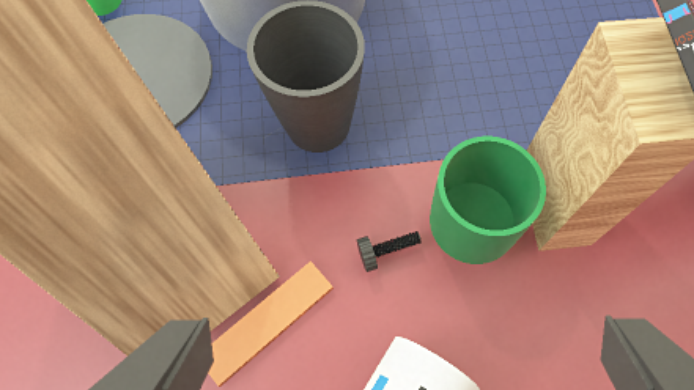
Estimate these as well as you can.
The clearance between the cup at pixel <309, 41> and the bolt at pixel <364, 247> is 0.061 m.
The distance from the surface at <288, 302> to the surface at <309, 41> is 0.147 m.
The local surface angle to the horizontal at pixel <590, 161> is 90°.
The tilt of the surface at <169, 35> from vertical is 90°.
